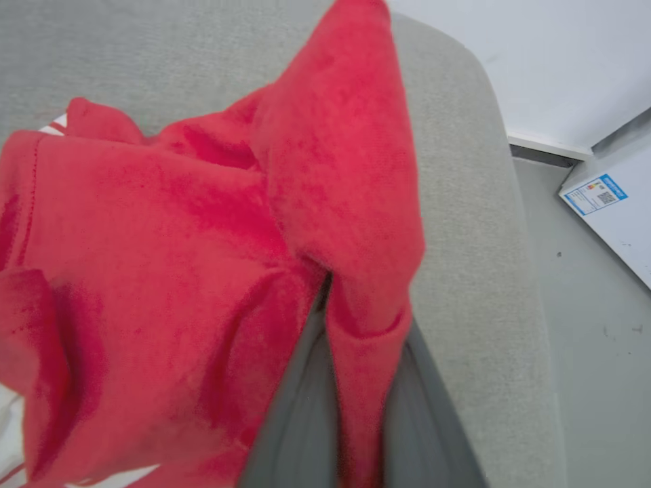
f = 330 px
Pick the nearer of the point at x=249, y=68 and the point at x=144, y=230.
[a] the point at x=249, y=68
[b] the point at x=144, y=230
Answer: b
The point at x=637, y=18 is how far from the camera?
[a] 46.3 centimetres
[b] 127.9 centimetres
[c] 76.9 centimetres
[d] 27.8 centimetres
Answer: a
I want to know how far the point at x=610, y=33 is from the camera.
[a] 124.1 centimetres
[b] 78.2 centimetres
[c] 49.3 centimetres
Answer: c
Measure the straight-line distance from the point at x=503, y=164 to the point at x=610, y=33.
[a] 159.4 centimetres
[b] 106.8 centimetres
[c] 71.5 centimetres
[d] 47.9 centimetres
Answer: d
